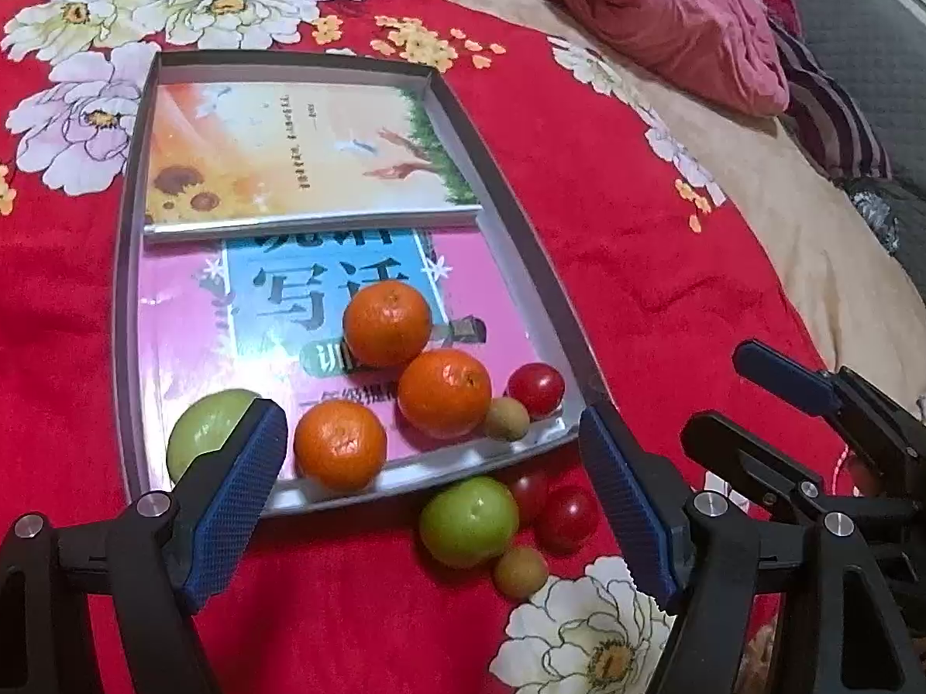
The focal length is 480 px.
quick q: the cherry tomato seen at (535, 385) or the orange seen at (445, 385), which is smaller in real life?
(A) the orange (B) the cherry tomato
(B) the cherry tomato
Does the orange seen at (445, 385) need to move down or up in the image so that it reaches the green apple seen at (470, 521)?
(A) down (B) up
(A) down
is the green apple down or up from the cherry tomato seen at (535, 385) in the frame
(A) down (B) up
(A) down
